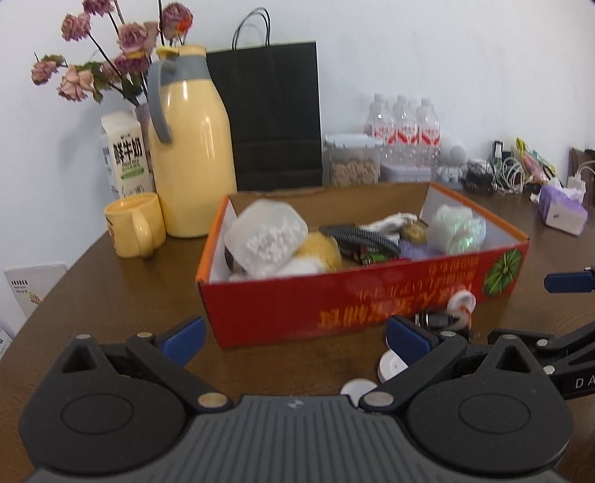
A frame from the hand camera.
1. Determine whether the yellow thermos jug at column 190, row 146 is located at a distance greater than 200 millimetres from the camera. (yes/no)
Yes
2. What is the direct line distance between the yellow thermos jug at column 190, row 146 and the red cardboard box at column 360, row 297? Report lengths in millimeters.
About 322 millimetres
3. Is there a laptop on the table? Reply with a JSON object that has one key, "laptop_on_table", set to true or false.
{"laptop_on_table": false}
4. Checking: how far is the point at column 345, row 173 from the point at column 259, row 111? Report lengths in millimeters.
About 209 millimetres
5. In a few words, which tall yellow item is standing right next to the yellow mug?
The yellow thermos jug
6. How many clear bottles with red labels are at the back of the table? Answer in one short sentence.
There are three clear bottles with red labels.
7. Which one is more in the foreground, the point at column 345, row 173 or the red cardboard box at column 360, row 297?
The red cardboard box at column 360, row 297
